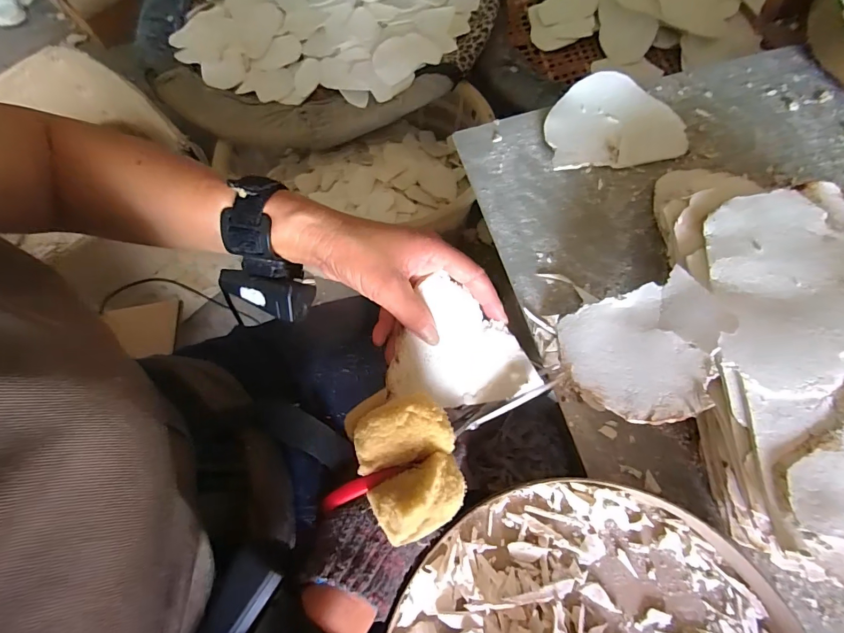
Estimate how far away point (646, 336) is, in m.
0.34
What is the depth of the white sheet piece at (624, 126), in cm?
48.3
